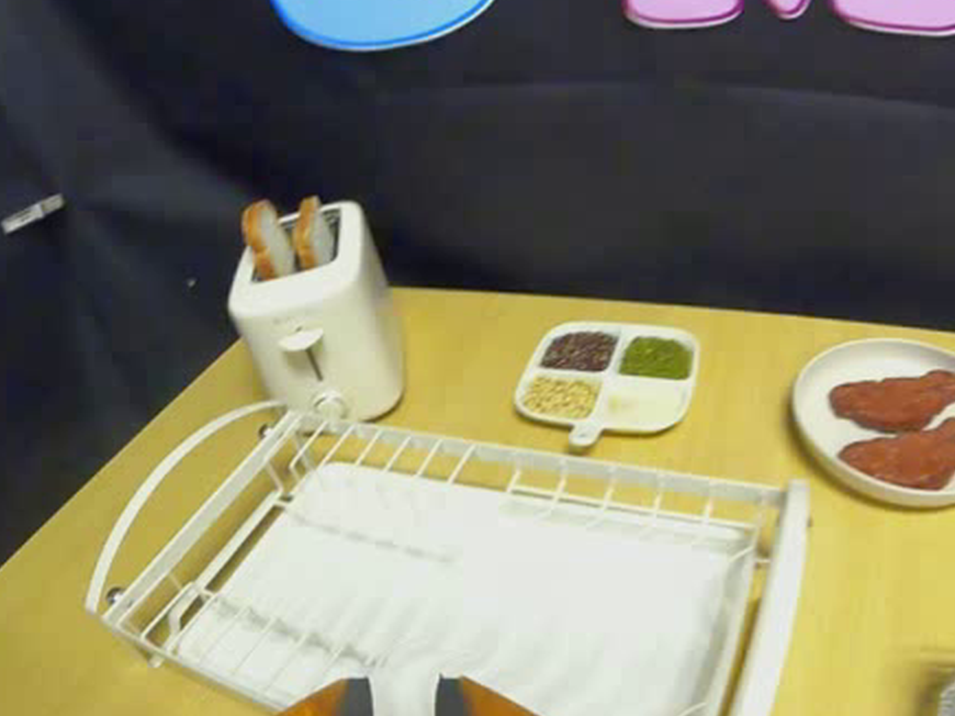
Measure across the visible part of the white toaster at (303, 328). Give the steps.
True size ≈ 12.7 cm
Opposite edges: (250, 349), (387, 296)
Size in pixels = √((387 - 250)² + (349 - 296)²) = 147 px
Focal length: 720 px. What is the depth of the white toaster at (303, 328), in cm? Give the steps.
Depth = focal length × true size / size in pixels = 720 × 12.7 / 147 = 62.2 cm
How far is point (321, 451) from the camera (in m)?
0.62
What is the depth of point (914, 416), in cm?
49.1
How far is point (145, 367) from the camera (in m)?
1.05
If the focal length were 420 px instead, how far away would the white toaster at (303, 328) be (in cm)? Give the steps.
Depth = focal length × true size / size in pixels = 420 × 12.7 / 147 = 36.3 cm
